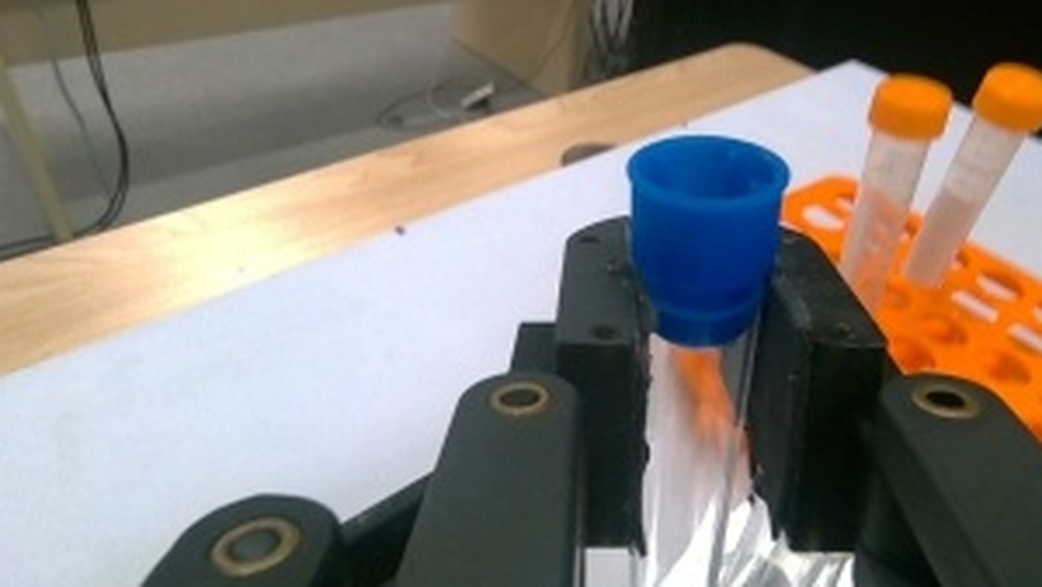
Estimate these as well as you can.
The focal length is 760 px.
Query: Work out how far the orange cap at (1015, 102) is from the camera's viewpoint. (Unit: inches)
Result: about 8.8 inches
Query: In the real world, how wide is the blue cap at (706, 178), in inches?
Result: about 0.6 inches
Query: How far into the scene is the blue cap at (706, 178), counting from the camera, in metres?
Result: about 0.091 metres
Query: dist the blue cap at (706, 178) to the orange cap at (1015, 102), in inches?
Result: about 6.9 inches
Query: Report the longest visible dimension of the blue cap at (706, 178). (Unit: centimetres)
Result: about 2.5 centimetres
